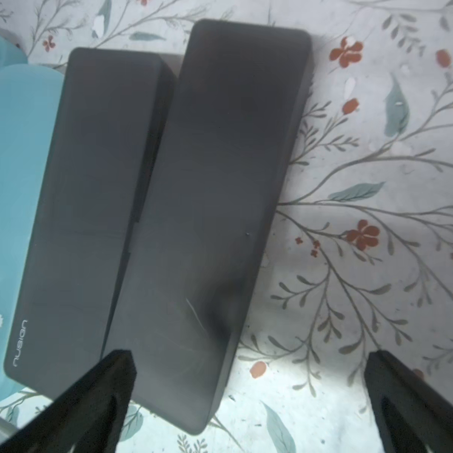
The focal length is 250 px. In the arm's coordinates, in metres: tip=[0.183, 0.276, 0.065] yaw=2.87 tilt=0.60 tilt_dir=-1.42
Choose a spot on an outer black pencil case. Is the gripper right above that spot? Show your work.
Outer black pencil case: at (215, 203)
Going straight down, the gripper lands at: (275, 325)
Offset right in the picture ≈ -0.027 m
Offset up in the picture ≈ 0.063 m
Picture right, in the arm's axes = (cos(yaw), sin(yaw)) = (cos(2.87), sin(2.87)) = (-0.963, 0.268)
Picture up, in the arm's axes = (-sin(yaw), cos(yaw)) = (-0.268, -0.963)
Move = offset right × picture right + offset up × picture up = -0.027 × (-0.963, 0.268) + 0.063 × (-0.268, -0.963) = (0.009, -0.068) m
New position = tip + move = (0.183, 0.276) + (0.009, -0.068) = (0.192, 0.208) m
Length of the move = √(0.009² + (-0.068)²) = 0.069 m
Lined up (within 0.02 m)? 0.069 ≥ 0.02, so no
